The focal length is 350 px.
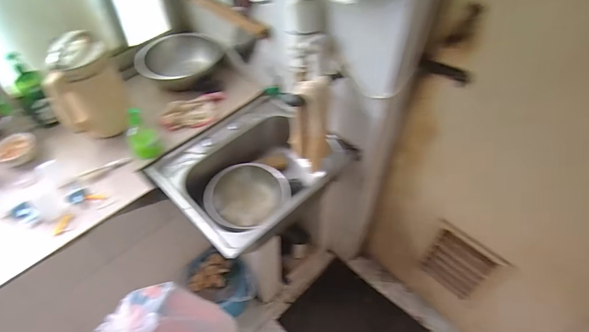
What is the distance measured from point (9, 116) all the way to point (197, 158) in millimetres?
566

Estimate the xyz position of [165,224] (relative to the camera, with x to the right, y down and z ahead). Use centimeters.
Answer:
(-39.0, 17.6, 100.0)

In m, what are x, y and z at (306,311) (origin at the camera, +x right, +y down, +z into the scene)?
(0.041, 0.569, 1.356)

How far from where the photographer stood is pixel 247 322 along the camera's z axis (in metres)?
1.352

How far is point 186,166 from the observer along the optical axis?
3.271ft

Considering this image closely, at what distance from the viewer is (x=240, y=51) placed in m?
1.139

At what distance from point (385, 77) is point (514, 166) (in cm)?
36.3

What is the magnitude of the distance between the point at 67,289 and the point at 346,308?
953mm

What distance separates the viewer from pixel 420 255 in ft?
3.918

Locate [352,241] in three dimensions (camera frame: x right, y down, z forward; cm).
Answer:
(22.4, 30.4, 142.2)

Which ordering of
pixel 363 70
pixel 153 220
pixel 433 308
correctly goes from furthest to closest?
pixel 433 308 > pixel 153 220 > pixel 363 70

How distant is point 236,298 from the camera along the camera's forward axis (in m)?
1.173

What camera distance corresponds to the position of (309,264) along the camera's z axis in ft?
4.761

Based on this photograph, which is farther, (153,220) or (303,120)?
(153,220)

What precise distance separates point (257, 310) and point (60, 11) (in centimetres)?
126.4

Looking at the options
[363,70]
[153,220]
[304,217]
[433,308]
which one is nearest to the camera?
[363,70]

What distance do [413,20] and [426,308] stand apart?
3.587 feet

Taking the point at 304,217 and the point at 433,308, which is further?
the point at 433,308

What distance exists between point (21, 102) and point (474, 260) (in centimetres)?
141.0

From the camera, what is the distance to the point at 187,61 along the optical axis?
3.891 ft

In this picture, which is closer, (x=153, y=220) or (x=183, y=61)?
(x=153, y=220)

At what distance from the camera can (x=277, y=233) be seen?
1.068m

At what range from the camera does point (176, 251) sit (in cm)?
109.0
